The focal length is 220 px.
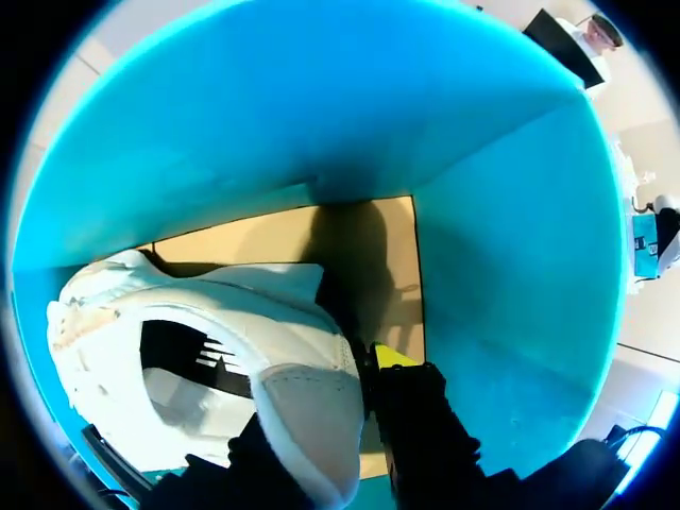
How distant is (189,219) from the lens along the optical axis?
10.6cm

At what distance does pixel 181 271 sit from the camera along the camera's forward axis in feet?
0.438

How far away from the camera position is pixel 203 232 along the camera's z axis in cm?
13.5

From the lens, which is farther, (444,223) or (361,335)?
(361,335)

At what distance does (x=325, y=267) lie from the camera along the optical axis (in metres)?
0.148

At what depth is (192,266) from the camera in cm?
13.5

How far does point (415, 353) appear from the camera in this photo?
160 mm

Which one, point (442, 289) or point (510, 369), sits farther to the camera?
point (442, 289)

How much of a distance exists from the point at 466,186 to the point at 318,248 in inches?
3.88

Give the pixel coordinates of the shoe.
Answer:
[266, 308]

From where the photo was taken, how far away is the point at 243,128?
0.144 ft

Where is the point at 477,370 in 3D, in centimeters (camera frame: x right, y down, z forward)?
(6.3, 5.6, 9.3)

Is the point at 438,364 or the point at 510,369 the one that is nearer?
the point at 510,369

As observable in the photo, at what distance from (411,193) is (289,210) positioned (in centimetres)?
8.5

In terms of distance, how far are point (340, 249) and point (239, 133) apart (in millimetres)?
108

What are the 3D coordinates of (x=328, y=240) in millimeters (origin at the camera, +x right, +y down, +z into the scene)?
(-17, -14, 148)

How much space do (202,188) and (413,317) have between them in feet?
0.504

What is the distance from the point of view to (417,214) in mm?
150
